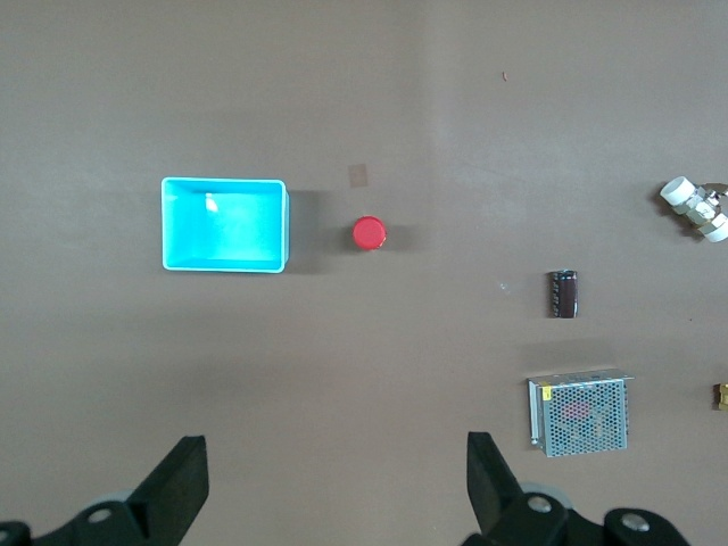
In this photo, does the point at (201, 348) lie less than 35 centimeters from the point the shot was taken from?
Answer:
No
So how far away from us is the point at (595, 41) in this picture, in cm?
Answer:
56.8
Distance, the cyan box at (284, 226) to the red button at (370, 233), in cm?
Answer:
10.3
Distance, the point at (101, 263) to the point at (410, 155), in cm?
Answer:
43.6
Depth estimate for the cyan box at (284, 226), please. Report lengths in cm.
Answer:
52.5
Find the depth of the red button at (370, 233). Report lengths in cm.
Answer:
51.3
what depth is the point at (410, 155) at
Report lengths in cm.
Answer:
58.0
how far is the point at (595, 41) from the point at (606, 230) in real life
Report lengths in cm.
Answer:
24.6
